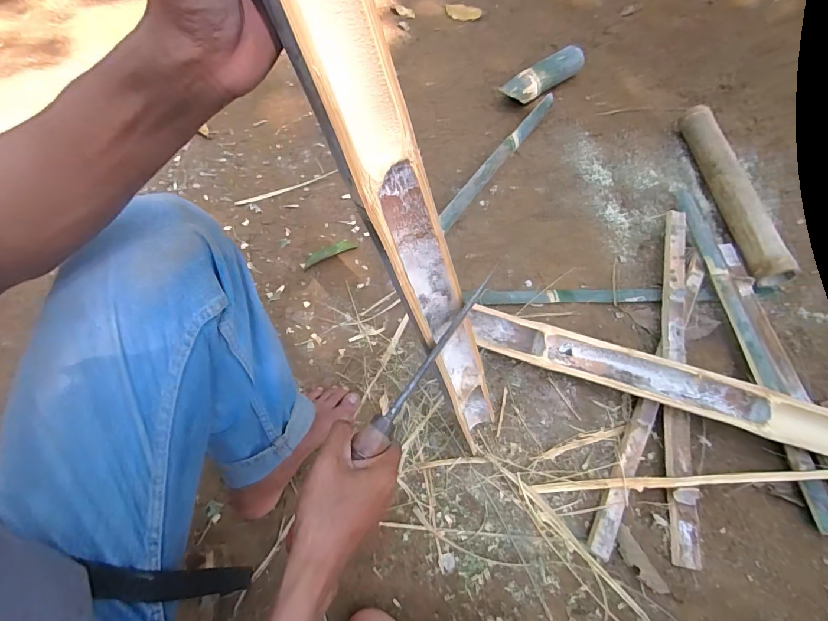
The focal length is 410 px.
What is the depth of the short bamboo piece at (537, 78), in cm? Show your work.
Endpoints: (508, 97), (583, 51)
True size: about 24.3 cm
Apparent size = sqrt((583 - 508)^2 + (97 - 51)^2) = 88 px
Distance = focal length * true size / apparent size = 410 * 24.3 / 88 = 113.2 cm
